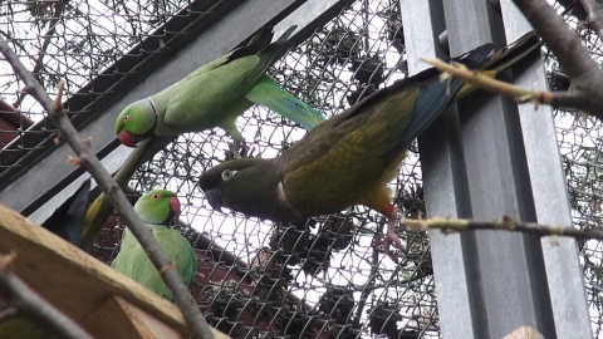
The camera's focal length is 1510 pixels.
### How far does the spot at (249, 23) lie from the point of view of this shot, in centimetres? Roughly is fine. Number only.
185

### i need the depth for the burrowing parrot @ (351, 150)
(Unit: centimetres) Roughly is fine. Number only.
173

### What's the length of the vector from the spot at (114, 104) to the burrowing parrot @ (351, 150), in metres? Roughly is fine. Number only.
0.40

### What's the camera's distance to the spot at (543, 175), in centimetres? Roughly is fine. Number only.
143

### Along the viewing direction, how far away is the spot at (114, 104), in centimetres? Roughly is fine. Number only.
198

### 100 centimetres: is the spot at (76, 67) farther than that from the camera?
Yes

